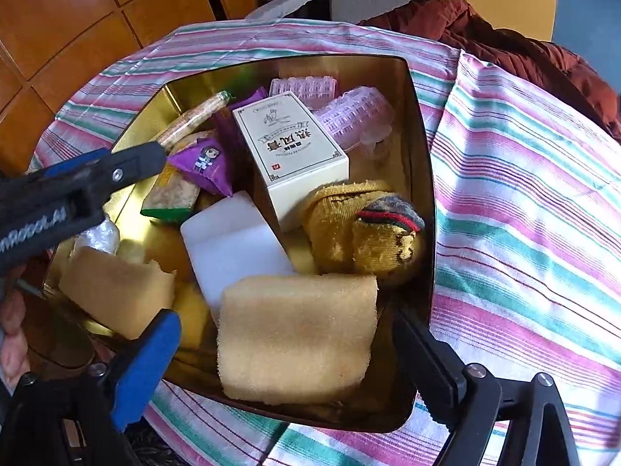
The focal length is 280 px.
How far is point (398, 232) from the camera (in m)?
0.119
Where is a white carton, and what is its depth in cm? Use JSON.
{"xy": [298, 158], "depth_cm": 16.0}
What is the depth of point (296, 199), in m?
0.166
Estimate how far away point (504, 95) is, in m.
0.221
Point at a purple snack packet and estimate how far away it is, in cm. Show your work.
Position in the image: (203, 162)
Edges: (192, 183), (225, 150)
Span in the image = sqrt((225 - 192)^2 + (183 - 150)^2) = 47 px
True span ≈ 3.5 cm
Distance = focal length * true span / span in the image = 280 * 3.5 / 47 = 20.9 cm
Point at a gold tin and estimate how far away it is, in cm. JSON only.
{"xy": [380, 406], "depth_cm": 13.0}
